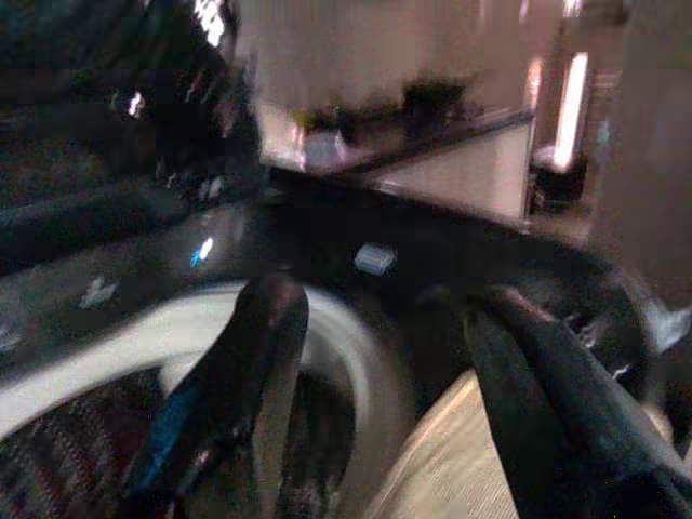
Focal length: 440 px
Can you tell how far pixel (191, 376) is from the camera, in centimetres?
The depth is 6.7 centimetres.
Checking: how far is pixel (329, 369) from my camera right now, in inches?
Pixel (329, 369) sits about 16.9 inches away.
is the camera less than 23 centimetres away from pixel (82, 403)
No
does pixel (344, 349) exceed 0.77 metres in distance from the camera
No
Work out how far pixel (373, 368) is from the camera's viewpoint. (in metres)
That's 0.377 metres.
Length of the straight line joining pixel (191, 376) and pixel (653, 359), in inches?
I get 10.5 inches.
